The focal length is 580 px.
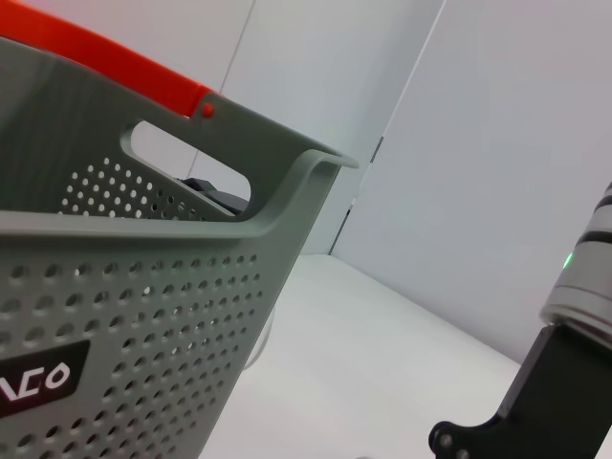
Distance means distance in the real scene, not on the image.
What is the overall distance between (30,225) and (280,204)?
0.374 feet

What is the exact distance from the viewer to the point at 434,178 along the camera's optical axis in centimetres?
87.3

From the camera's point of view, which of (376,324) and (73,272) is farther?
(376,324)

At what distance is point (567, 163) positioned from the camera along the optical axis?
796 mm

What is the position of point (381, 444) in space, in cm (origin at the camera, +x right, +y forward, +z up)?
(6.0, 43.2, -15.6)

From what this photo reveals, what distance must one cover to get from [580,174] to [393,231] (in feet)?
0.880

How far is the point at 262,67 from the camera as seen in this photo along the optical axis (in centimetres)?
61.9

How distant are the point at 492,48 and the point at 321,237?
36.8cm

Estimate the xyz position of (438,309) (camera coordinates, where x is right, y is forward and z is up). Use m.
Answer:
(0.206, 0.867, -0.114)

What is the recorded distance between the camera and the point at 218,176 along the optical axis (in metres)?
0.630

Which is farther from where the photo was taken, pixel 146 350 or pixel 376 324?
pixel 376 324

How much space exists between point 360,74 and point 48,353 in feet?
2.234

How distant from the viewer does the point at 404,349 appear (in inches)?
25.69

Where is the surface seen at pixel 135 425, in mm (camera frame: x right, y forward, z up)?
(-66, 236, -77)

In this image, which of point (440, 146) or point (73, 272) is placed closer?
point (73, 272)

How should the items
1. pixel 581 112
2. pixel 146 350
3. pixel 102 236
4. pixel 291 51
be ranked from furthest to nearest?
pixel 581 112 → pixel 291 51 → pixel 146 350 → pixel 102 236

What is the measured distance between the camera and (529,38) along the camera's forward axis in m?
0.815

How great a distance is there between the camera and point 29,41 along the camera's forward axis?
377 mm

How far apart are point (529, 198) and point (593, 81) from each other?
17.2cm

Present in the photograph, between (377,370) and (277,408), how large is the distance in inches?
6.77

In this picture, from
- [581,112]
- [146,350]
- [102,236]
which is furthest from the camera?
[581,112]

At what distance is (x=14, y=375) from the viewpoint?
0.169 metres

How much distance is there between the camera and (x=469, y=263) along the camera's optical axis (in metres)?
0.850
